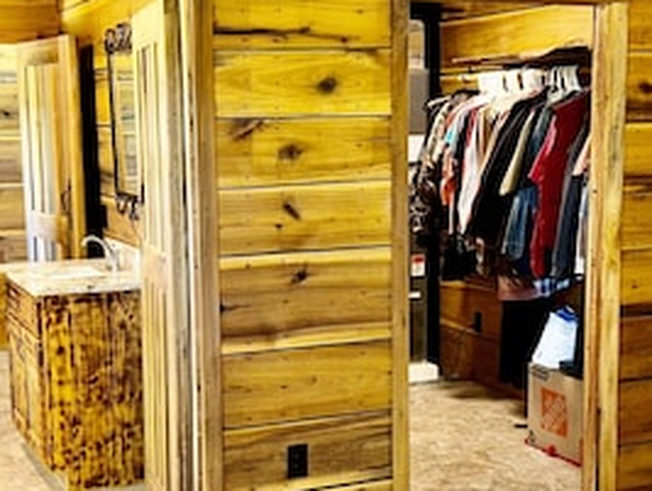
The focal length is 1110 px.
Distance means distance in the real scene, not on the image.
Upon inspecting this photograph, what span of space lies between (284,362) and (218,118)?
820mm

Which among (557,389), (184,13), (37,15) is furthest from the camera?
(37,15)

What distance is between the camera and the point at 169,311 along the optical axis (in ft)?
11.9

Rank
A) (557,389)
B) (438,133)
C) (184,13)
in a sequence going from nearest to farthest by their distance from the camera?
(184,13) → (557,389) → (438,133)

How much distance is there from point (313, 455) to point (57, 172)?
3.19 meters

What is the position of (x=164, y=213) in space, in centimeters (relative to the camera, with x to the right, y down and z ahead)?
(-53, -10, 365)

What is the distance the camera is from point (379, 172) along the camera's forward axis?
12.1ft

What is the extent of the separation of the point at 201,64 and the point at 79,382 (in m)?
1.59

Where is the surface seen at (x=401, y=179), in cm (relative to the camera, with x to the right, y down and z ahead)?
(25, -22, 372)

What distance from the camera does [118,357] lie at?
4418mm

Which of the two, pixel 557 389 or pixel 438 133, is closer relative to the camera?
pixel 557 389

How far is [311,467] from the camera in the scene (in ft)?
12.1

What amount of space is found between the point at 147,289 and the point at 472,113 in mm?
2143

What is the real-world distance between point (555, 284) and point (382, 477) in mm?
1536

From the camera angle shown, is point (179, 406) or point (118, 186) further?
point (118, 186)

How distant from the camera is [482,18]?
600 cm

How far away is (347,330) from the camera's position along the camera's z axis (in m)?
3.71

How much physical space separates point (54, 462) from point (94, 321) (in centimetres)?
61

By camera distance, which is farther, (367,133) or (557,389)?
(557,389)

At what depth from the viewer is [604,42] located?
3.97 meters

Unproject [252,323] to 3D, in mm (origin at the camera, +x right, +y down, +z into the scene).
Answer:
(-237, 255, 3574)

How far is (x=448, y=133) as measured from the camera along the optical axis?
5645 millimetres

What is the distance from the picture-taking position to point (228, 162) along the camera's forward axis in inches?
138
